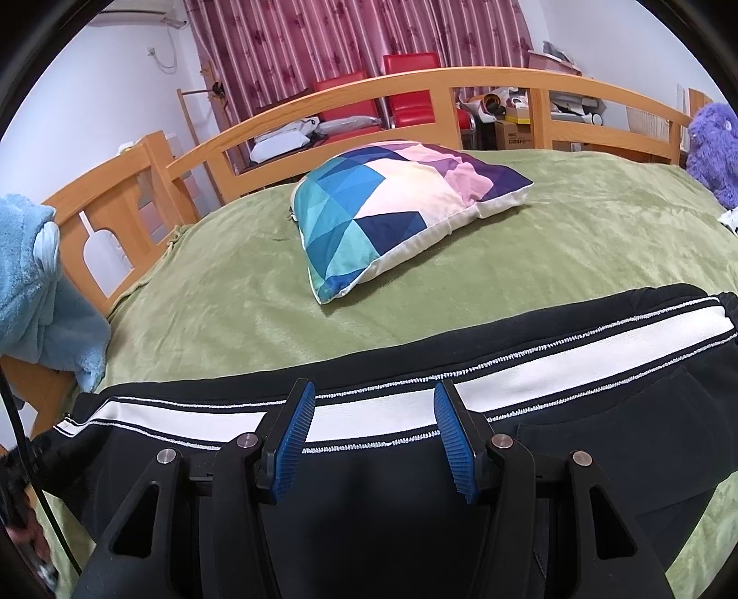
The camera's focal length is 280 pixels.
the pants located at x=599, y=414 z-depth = 5.3 in
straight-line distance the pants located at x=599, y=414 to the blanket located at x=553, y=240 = 10.5 in
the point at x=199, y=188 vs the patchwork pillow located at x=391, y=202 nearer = the patchwork pillow located at x=391, y=202
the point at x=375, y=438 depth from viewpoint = 7.2 in
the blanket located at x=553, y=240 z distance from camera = 12.6 in
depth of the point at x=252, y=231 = 22.6 in
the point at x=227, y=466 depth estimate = 2.6 in
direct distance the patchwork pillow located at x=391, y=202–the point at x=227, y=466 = 12.3 in
